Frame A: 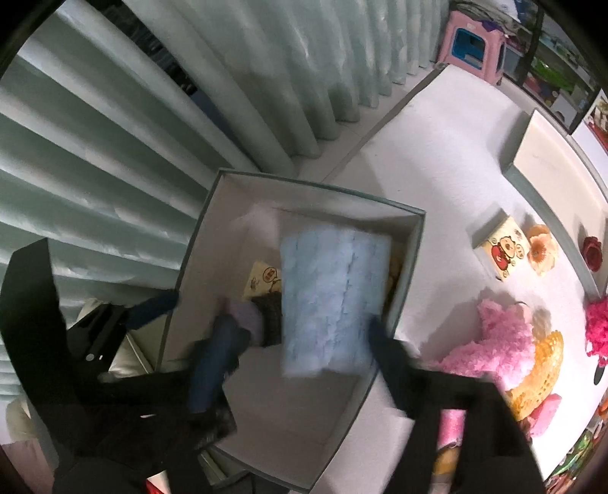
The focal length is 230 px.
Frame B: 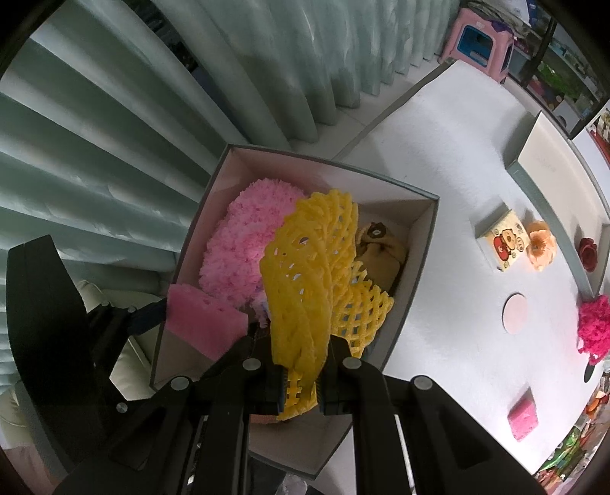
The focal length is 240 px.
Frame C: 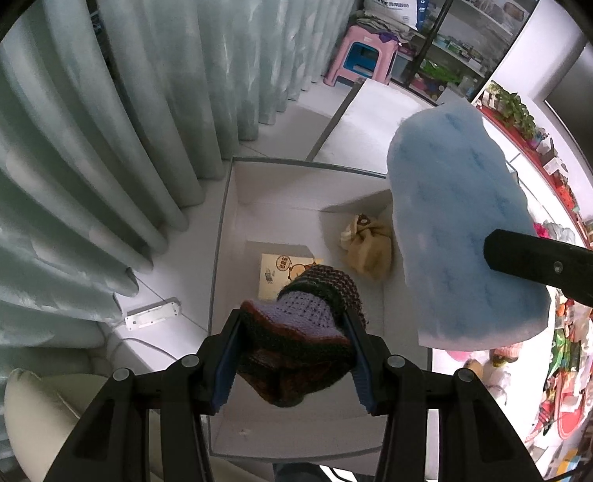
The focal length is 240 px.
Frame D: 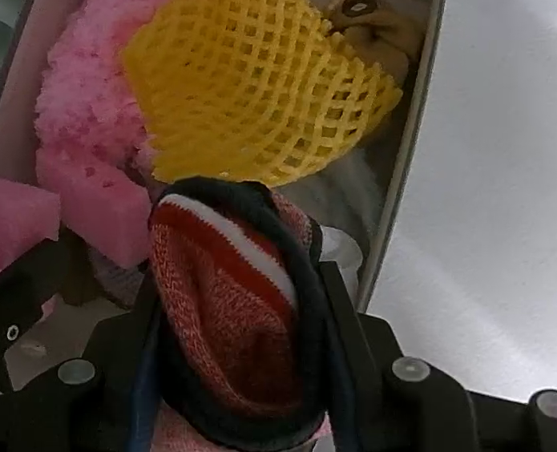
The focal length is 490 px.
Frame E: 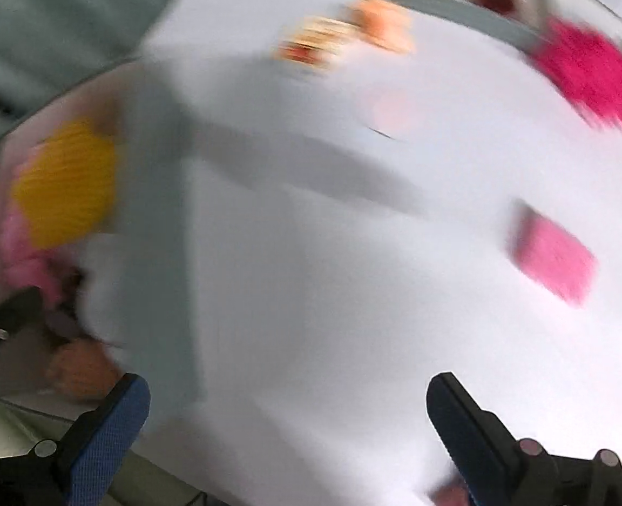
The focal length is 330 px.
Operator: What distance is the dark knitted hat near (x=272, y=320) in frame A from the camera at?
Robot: around 22.1 centimetres
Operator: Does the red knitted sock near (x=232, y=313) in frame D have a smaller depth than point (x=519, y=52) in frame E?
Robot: yes
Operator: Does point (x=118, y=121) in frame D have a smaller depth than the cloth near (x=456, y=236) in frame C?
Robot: no
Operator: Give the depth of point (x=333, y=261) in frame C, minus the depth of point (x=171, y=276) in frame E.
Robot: 7.3 centimetres
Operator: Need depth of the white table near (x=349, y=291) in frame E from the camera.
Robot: around 24.7 centimetres
